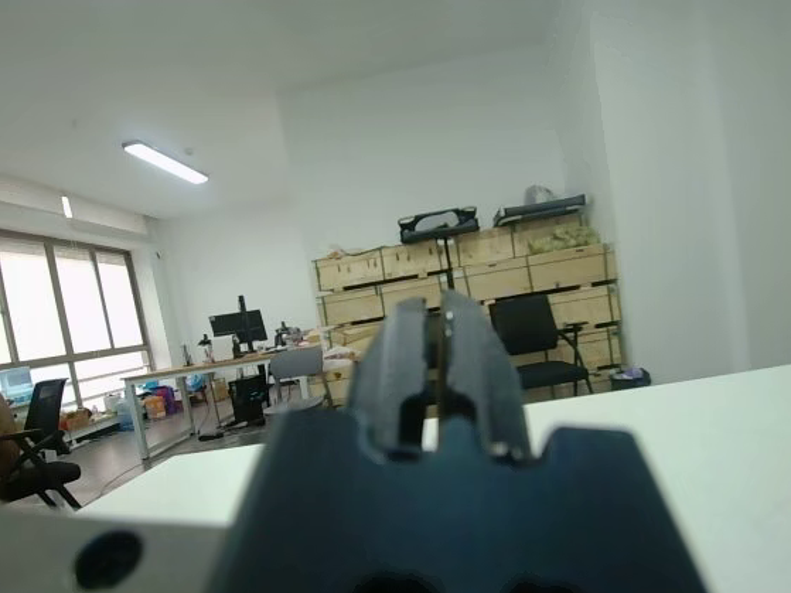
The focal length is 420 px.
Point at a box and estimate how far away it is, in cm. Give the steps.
Pixel: (500, 279)
Endpoints: (469, 285), (527, 274)
Span in pixels = √((527 - 469)² + (285 - 274)²) = 59 px
Actual span ≈ 49.2 cm
Depth = focal length × actual span / span in pixels = 420 × 49.2 / 59 = 350.2 cm
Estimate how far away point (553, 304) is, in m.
3.366
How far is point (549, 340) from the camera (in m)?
3.171
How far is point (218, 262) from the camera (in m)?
4.974
